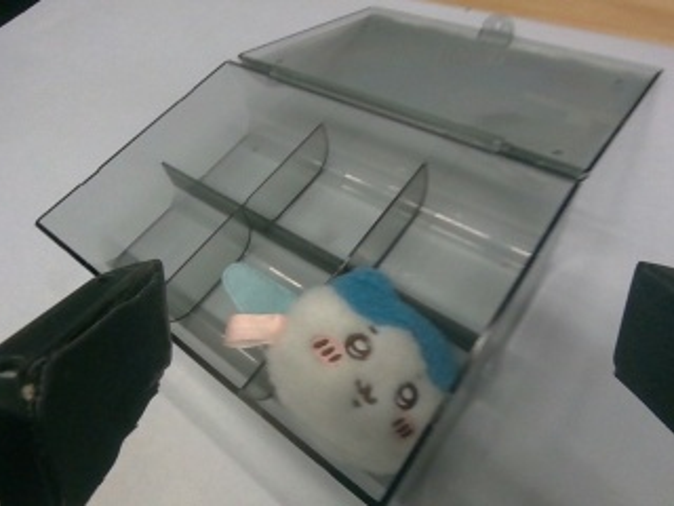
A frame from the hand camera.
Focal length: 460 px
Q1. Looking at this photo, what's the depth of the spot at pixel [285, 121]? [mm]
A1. Looks like 263 millimeters.

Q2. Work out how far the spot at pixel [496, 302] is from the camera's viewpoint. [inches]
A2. The depth is 7.1 inches.

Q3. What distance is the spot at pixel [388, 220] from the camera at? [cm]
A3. Roughly 19.0 centimeters from the viewpoint.

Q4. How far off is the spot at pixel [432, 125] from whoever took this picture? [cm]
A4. 18.4 centimeters or so.

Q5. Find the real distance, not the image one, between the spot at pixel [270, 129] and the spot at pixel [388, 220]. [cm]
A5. ~11.4 centimeters

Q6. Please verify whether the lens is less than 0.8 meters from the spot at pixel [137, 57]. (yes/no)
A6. yes

